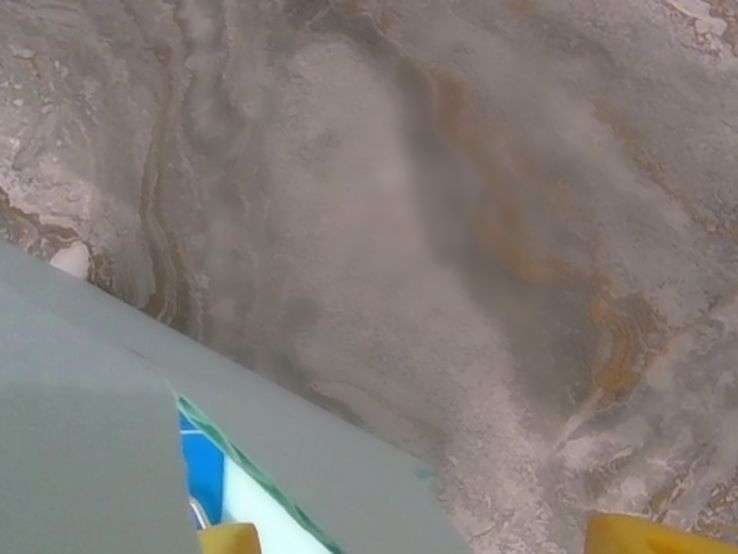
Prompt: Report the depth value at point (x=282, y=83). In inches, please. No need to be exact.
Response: approximately 10 inches

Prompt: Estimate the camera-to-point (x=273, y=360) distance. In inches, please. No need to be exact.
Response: approximately 9 inches

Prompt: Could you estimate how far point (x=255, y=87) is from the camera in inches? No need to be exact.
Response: approximately 10 inches

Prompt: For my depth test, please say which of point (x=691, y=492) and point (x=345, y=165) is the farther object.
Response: point (x=345, y=165)

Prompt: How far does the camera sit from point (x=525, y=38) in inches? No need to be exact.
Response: approximately 9 inches

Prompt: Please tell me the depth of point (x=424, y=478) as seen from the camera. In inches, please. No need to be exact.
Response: approximately 8 inches

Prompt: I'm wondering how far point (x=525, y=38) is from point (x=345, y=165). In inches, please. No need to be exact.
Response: approximately 3 inches

